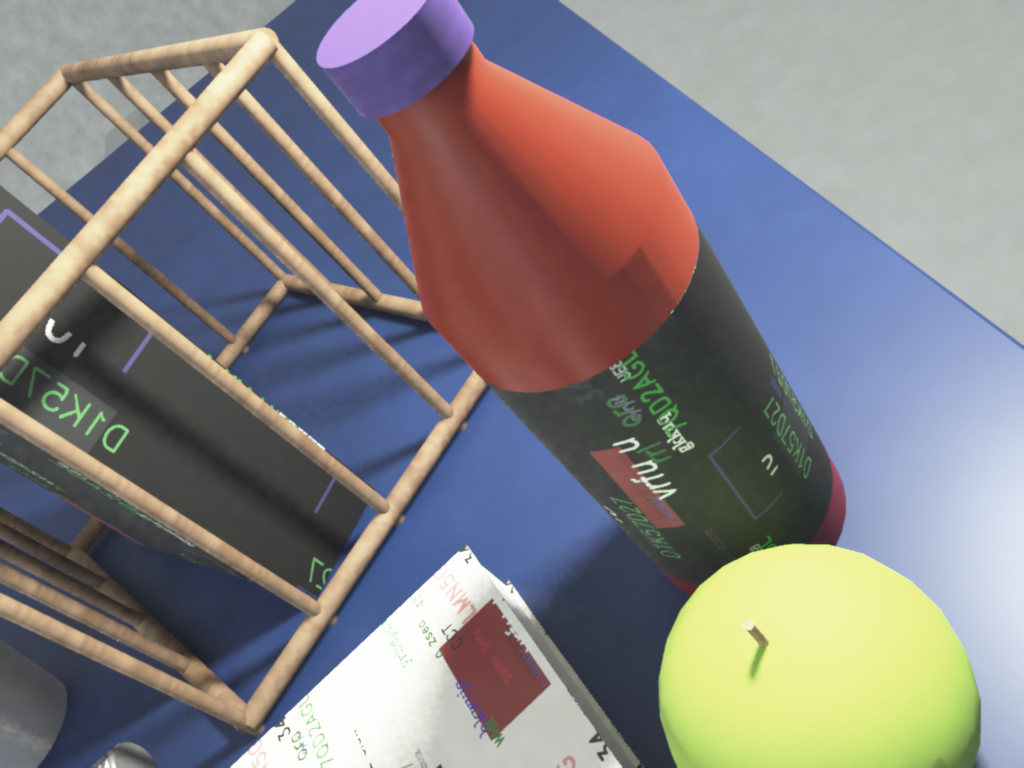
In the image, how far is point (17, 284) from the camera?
305mm

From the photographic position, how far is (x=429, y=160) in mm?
191

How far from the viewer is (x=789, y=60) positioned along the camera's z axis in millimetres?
2045

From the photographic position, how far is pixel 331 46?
18.6 centimetres

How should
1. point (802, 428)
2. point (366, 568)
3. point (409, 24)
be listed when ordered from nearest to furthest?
1. point (409, 24)
2. point (802, 428)
3. point (366, 568)

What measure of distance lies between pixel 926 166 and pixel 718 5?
3.026 ft

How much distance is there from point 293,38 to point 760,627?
0.830m

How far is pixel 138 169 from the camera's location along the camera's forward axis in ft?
0.991

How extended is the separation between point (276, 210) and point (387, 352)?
0.336 metres

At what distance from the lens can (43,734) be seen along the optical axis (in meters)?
0.440

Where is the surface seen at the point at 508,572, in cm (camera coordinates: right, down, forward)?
(-0.1, 7.3, 35.6)

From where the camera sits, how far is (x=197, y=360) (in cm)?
32.7

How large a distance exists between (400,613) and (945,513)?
0.185 meters

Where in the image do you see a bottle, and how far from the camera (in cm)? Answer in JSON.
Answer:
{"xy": [586, 296], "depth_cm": 19.7}

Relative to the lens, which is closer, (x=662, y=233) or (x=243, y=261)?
(x=662, y=233)

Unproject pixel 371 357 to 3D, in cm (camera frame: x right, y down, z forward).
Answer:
(-7.6, -1.4, 49.4)

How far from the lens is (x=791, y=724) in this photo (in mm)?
199

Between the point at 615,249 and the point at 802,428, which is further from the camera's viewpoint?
the point at 802,428
